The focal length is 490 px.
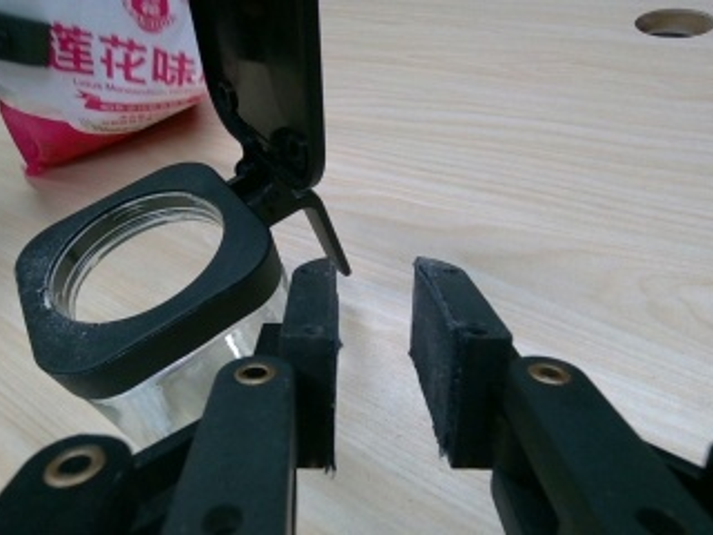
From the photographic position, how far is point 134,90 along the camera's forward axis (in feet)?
0.920

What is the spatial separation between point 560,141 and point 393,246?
0.406 ft

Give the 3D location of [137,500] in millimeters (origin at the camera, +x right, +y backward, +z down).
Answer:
(-28, -60, 29)

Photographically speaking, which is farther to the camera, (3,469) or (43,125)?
(43,125)

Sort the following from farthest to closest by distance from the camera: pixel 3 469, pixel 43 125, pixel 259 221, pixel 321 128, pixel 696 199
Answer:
pixel 43 125 → pixel 696 199 → pixel 3 469 → pixel 259 221 → pixel 321 128

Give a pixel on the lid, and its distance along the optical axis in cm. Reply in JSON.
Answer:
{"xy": [264, 76], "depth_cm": 13.4}

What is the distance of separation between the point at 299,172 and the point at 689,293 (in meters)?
0.173

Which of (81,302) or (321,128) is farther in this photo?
(81,302)

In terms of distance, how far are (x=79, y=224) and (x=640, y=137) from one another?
0.287m

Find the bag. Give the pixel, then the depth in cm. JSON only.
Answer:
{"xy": [101, 76], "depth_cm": 26.7}

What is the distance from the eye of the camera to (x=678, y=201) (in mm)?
242

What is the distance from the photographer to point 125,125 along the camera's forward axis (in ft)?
1.003

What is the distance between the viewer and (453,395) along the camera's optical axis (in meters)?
0.078

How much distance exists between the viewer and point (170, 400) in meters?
0.141

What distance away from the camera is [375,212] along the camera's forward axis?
267 mm

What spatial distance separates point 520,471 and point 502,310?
148 millimetres

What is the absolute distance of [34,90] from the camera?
261 millimetres

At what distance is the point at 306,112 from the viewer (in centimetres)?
11.9

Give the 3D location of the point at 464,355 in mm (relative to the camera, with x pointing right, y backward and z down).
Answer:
(17, -76, 14)
